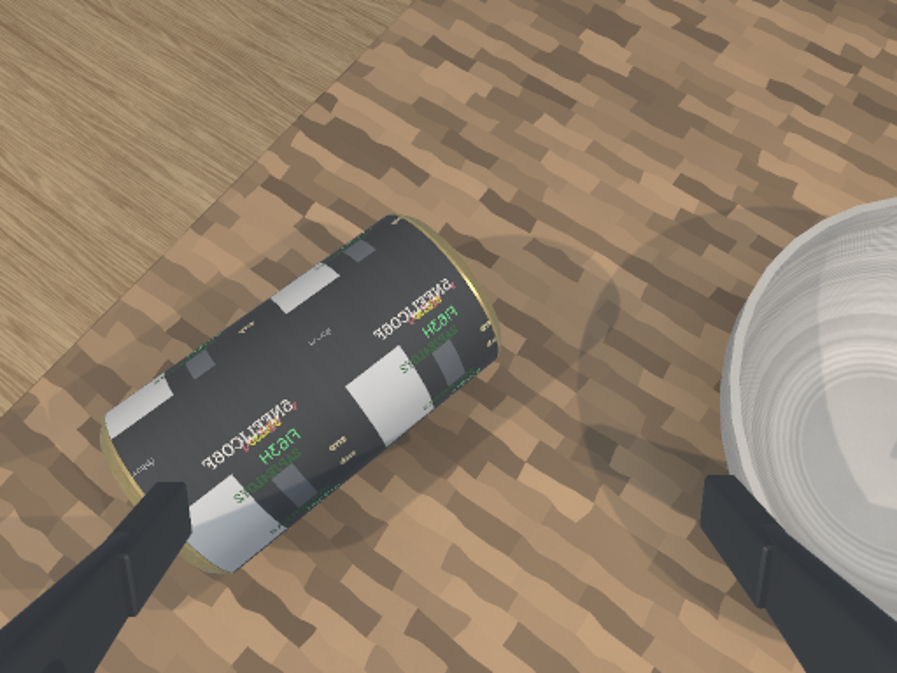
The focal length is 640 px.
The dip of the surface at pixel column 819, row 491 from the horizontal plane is 4°.
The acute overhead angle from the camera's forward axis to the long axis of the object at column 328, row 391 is 48°.
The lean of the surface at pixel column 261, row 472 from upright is 50°.
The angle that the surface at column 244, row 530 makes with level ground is 62°.
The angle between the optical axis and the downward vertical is 21°.
